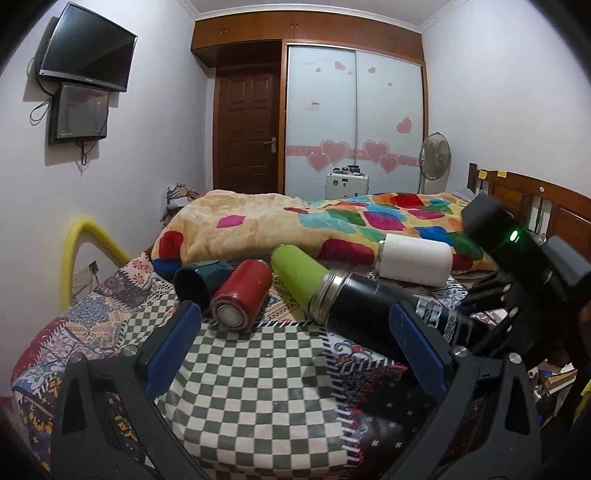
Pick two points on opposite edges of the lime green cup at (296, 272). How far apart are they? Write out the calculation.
True size ~ 6.3 cm
Edges: (285, 288), (309, 256)
Size in the image = sqrt((309 - 285)**2 + (288 - 256)**2) = 40 px
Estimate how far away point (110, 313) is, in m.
0.342
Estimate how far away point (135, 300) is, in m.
0.463
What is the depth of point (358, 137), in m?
2.040
